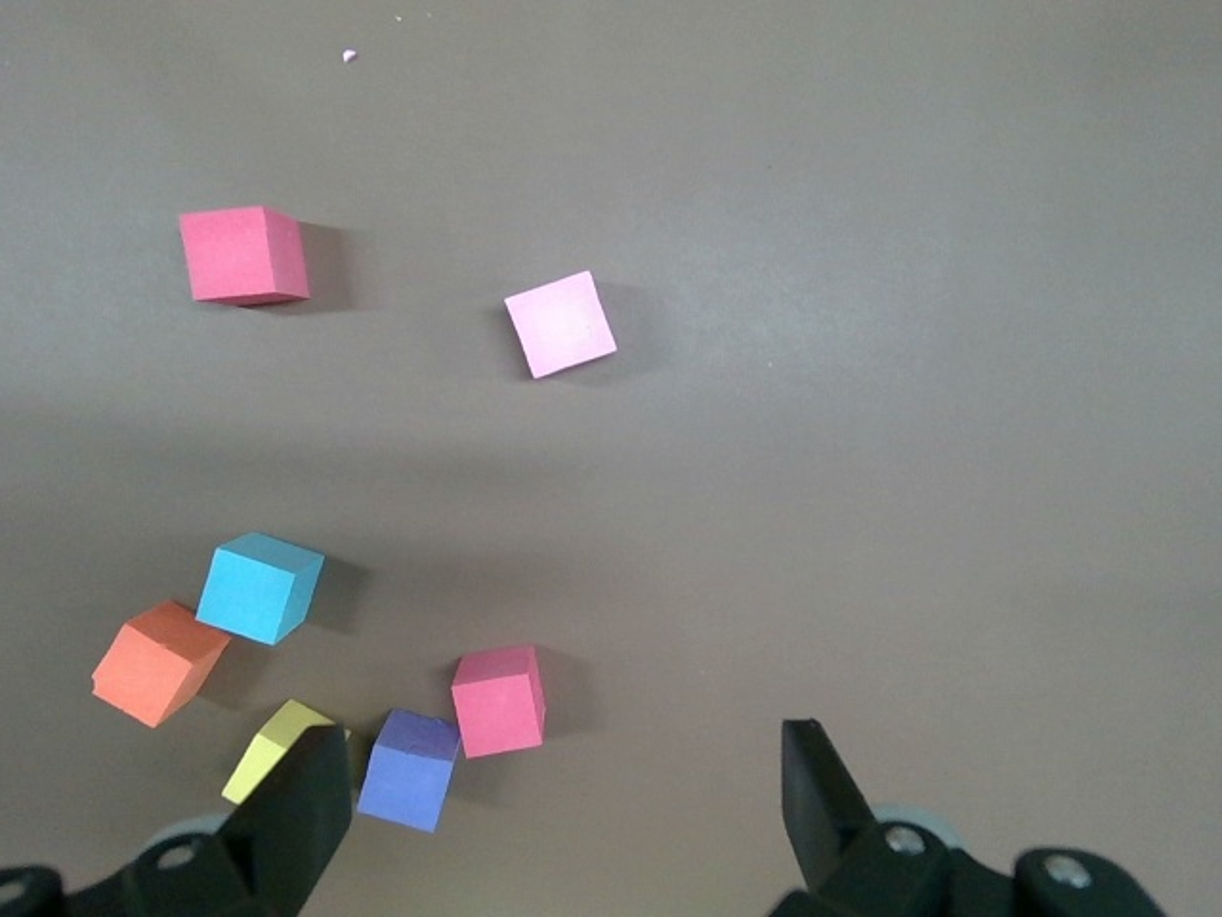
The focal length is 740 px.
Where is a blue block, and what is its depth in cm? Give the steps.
Position in the image: (260, 583)
Opposite edges: (210, 571), (308, 604)
Apparent size = √((308 - 210)² + (604 - 571)²) = 103 px
Real size ≈ 7.4 cm
Distance from the camera = focal length × real size / apparent size = 740 × 7.4 / 103 = 53.2 cm
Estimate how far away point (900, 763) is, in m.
0.625
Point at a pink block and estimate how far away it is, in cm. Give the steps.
Position in the image: (243, 253)
Opposite edges: (187, 262), (303, 250)
Apparent size = √((303 - 187)² + (262 - 250)²) = 117 px
Real size ≈ 7.9 cm
Distance from the camera = focal length × real size / apparent size = 740 × 7.9 / 117 = 50.0 cm
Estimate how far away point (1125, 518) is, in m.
0.599
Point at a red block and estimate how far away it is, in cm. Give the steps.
Position in the image: (499, 688)
Opposite edges: (490, 650), (508, 749)
Apparent size = √((508 - 490)² + (749 - 650)²) = 101 px
Real size ≈ 7.9 cm
Distance from the camera = focal length × real size / apparent size = 740 × 7.9 / 101 = 57.9 cm
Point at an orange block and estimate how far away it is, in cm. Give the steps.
Position in the image: (163, 654)
Opposite edges: (118, 637), (197, 687)
Apparent size = √((197 - 118)² + (687 - 637)²) = 93 px
Real size ≈ 6.8 cm
Distance from the camera = focal length × real size / apparent size = 740 × 6.8 / 93 = 54.1 cm
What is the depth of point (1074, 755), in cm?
62.5
